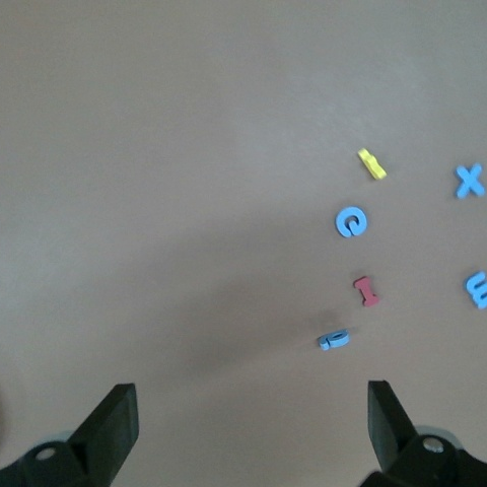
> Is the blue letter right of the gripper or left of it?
right
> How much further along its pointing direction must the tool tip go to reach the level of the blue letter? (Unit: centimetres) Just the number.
25.7
